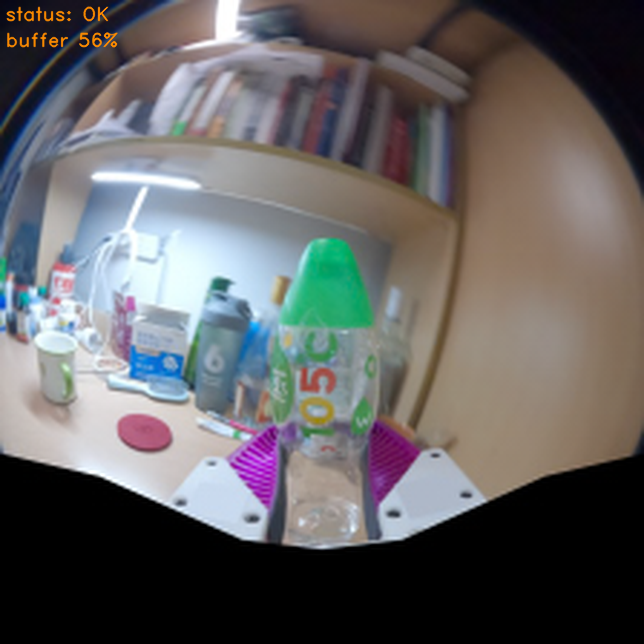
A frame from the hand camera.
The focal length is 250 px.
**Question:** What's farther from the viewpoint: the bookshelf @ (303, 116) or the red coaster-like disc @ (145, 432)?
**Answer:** the bookshelf

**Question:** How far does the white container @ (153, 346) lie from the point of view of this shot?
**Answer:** 42.0 cm

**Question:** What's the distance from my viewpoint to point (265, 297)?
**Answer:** 70.8 cm

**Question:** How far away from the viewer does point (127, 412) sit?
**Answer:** 29.1 cm

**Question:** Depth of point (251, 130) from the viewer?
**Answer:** 34.3 cm

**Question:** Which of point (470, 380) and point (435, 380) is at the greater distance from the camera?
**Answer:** point (435, 380)

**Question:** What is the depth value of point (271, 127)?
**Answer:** 34.6 cm

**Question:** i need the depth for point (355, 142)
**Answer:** 34.0 cm

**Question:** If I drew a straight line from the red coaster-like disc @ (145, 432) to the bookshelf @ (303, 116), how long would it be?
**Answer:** 59.3 cm

